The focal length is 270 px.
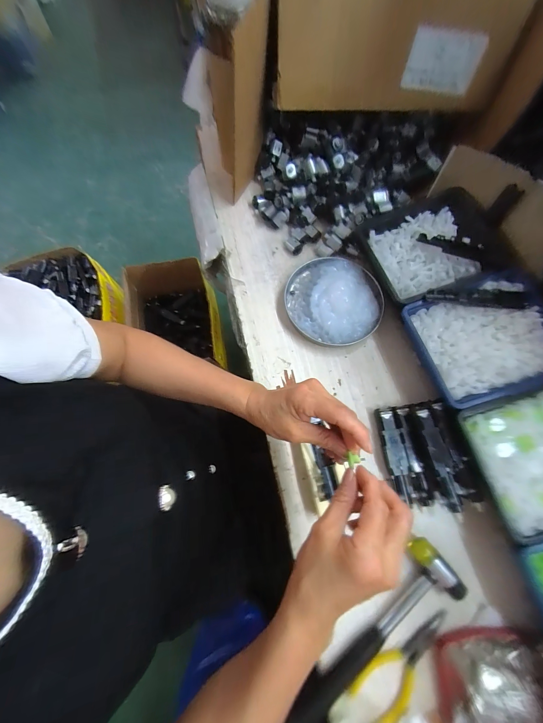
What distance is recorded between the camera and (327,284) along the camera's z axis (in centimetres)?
41.2

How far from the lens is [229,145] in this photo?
55.2cm

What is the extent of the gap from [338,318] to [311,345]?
0.180 feet

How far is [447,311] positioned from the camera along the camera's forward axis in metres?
0.368

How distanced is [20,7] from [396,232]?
8.793ft

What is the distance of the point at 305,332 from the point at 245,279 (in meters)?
0.127

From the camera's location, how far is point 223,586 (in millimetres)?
380

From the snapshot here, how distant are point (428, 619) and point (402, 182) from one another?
61.5cm

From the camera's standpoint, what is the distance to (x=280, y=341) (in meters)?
0.405

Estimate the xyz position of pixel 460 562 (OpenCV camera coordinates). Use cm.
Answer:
(22.7, 24.2, 32.7)

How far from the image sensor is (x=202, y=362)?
1.073ft

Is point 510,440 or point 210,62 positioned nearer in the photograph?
point 510,440

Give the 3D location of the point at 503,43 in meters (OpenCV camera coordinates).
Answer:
(0.334, -0.458, 0.393)

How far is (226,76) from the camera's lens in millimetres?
379

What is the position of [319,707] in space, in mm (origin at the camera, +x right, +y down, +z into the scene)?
(49, 352, 277)

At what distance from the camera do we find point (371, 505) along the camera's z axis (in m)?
0.204

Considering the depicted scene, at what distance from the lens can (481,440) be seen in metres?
0.322

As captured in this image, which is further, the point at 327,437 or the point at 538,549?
the point at 538,549

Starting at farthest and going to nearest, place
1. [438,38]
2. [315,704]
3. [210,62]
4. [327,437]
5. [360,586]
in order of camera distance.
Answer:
[210,62], [438,38], [315,704], [327,437], [360,586]

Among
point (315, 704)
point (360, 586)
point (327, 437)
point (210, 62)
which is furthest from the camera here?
point (210, 62)

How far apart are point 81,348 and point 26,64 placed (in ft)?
9.083

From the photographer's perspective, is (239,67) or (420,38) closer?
(239,67)

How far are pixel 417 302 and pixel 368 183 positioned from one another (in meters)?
0.233
